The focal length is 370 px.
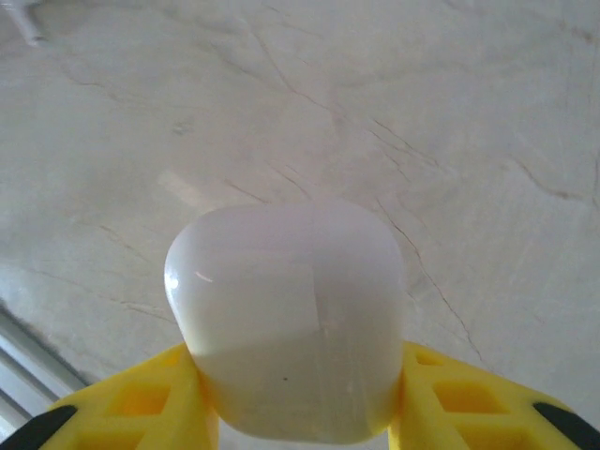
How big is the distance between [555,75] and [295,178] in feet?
0.337

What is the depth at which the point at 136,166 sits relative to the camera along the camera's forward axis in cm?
18.0

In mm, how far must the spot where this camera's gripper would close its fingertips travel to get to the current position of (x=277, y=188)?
89

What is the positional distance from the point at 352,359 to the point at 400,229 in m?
0.100

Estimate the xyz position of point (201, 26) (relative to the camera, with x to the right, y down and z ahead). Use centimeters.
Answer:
(-4.1, -8.6, 15.8)

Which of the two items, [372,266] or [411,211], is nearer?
[372,266]

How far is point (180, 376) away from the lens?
2.88 inches

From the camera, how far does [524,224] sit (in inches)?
5.60

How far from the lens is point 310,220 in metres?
0.062

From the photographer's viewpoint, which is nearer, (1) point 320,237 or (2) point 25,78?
(1) point 320,237

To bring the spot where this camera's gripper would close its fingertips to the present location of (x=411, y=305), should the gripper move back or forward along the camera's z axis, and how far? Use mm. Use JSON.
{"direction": "forward", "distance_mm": 68}

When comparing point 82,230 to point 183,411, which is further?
point 82,230

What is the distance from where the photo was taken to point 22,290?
0.717 ft

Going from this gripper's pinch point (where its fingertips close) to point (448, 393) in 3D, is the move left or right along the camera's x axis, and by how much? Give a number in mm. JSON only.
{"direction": "right", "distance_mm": 27}

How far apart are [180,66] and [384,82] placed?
90 mm

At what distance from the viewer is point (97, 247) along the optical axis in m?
0.197

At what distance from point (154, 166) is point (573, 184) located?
0.581 feet

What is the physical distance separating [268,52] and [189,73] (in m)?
0.038

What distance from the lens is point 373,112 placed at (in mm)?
148

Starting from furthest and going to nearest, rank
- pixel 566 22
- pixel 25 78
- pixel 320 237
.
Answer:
pixel 25 78
pixel 566 22
pixel 320 237

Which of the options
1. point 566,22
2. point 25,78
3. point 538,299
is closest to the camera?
point 566,22

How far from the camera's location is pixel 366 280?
59 mm

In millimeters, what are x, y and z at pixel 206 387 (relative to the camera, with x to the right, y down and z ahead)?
(-18, 32, 74)

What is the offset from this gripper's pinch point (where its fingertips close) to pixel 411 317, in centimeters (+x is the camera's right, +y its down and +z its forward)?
(4.9, 0.5, 6.9)

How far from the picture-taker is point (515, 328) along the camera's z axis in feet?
0.497

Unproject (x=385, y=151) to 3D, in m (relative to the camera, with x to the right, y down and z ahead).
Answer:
(0.037, -0.030, 0.150)

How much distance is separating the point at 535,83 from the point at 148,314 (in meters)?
0.204
